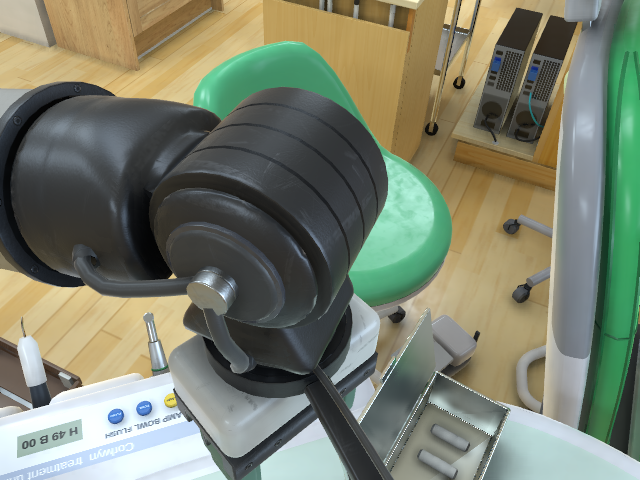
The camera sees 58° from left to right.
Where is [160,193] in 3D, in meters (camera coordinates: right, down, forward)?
(-0.053, -0.016, 0.192)

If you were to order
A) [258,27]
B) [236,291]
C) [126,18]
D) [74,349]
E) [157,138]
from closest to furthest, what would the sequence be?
[236,291] < [157,138] < [74,349] < [126,18] < [258,27]

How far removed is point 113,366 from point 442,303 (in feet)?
3.094

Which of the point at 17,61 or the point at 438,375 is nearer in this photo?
the point at 438,375

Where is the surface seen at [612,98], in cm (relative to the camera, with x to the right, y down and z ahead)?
(28.7, -13.9, 56.5)

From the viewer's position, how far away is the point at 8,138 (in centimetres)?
22.3

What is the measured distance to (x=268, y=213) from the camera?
0.177 m

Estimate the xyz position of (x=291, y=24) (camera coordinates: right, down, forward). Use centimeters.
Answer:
(-8.4, -63.2, 168.8)

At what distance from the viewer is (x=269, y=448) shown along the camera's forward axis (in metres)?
0.279

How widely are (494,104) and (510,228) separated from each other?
1.561 ft

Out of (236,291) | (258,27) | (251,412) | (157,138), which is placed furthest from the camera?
(258,27)

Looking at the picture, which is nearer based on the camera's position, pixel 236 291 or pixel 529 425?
pixel 236 291

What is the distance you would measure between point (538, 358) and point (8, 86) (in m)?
2.326

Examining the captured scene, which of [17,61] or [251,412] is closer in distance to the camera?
[251,412]

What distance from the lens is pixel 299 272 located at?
7.13 inches

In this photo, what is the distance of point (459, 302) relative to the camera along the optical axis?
1.721m

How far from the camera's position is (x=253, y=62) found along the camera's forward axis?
111.4 centimetres

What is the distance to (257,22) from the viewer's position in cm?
295.2

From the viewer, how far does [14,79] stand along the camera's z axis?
2.489m

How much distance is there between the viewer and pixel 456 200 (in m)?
2.044

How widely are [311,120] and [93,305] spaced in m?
1.619

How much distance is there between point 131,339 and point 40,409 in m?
1.050

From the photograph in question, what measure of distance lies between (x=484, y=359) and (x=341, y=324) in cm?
142.4
